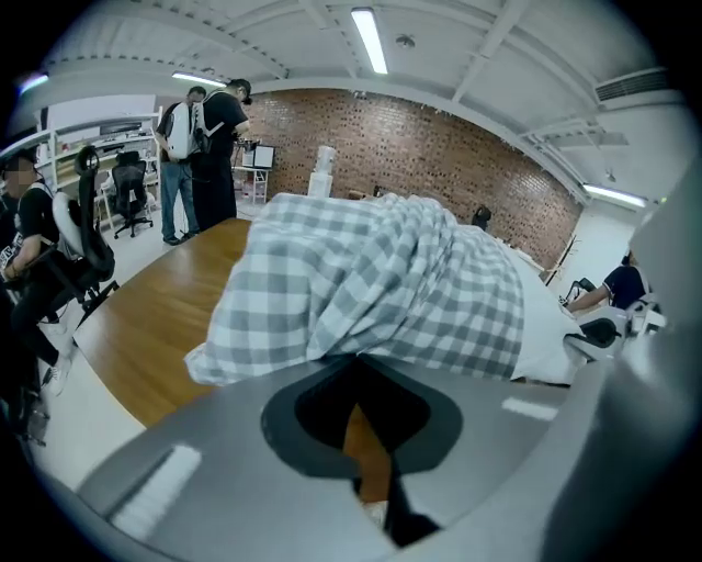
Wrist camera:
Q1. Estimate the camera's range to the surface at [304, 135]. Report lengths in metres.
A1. 2.450 metres.

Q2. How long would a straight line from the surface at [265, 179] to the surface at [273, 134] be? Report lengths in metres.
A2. 0.930 metres.

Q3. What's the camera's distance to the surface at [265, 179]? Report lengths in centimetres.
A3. 288.2 centimetres.

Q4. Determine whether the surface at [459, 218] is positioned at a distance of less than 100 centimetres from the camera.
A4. No.

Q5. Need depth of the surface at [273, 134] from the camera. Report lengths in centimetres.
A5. 249.2 centimetres.

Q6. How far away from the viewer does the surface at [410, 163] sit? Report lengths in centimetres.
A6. 239.4 centimetres.

